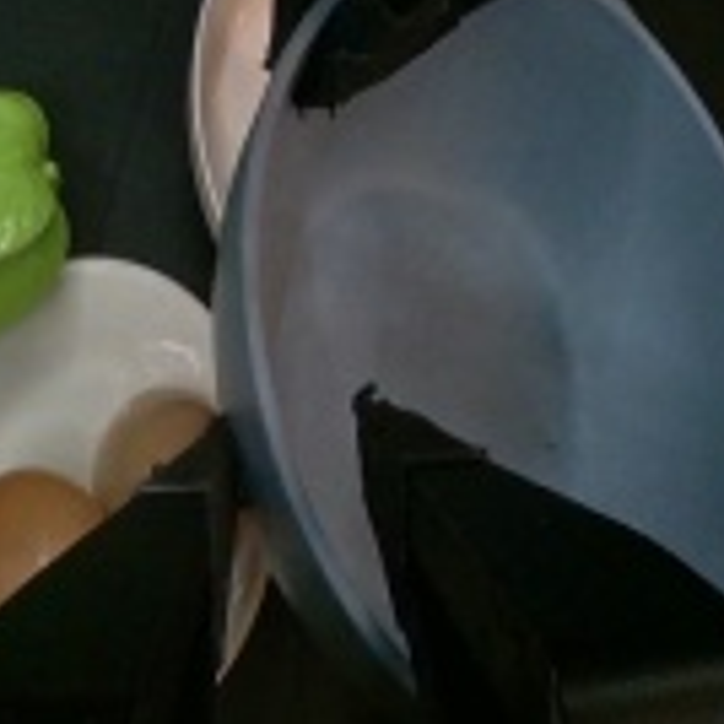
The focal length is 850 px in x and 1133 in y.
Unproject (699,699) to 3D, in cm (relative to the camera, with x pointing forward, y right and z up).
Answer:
(7.6, 2.9, -2.2)

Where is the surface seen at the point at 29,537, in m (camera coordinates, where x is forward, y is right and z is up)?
(0.195, -0.079, -0.031)

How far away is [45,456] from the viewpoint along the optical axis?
0.741 feet

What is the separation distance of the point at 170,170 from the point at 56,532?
0.310ft

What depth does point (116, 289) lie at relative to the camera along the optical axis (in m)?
0.24

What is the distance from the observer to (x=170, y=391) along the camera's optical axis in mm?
226

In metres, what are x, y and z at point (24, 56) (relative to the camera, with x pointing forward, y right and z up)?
(0.242, -0.101, 0.068)

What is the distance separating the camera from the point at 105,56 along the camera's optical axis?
25.0 centimetres

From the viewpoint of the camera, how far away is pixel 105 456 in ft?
0.70

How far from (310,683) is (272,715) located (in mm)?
13

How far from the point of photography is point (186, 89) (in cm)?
25.8

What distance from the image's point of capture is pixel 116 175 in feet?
0.81

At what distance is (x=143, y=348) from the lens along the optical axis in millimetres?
238

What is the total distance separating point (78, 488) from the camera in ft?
0.68
